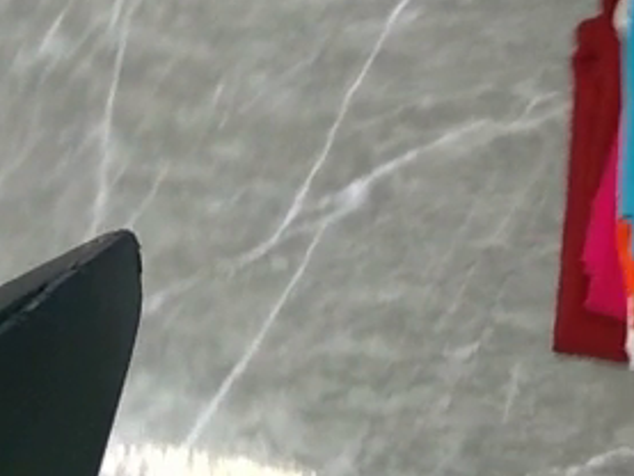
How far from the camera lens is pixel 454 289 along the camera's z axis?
0.448 m

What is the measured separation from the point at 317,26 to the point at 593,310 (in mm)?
238

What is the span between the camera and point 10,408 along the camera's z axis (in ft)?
0.363

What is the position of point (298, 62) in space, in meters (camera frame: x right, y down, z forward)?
(-0.010, -0.102, 0.521)

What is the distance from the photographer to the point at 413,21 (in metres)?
0.518

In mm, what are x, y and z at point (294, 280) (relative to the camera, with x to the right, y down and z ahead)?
(-11, 21, 467)

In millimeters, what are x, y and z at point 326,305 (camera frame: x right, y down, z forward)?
(6, 33, 458)

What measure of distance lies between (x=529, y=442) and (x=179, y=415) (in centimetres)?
16.6

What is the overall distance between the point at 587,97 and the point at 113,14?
0.293m

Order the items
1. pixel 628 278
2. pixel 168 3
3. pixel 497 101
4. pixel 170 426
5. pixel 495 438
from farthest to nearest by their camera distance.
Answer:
pixel 168 3 > pixel 497 101 > pixel 170 426 > pixel 495 438 > pixel 628 278

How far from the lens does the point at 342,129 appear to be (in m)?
0.498

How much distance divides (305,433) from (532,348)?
4.48 inches

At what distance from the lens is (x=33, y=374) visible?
0.380 feet

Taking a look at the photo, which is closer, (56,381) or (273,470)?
(56,381)

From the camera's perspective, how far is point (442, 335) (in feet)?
1.445

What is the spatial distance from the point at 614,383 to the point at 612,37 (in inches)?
7.12

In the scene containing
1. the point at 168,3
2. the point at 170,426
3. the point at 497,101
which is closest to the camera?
the point at 170,426

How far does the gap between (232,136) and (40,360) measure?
15.66 inches

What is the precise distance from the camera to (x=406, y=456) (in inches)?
16.59

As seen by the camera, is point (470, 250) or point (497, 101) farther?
point (497, 101)

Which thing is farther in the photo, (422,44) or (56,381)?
(422,44)

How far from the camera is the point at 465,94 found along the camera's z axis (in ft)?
1.611

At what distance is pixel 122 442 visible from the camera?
0.451m
